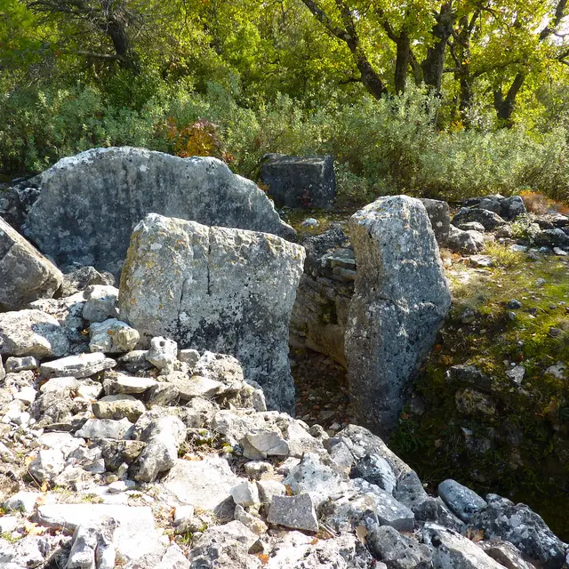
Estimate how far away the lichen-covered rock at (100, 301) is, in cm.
416.0
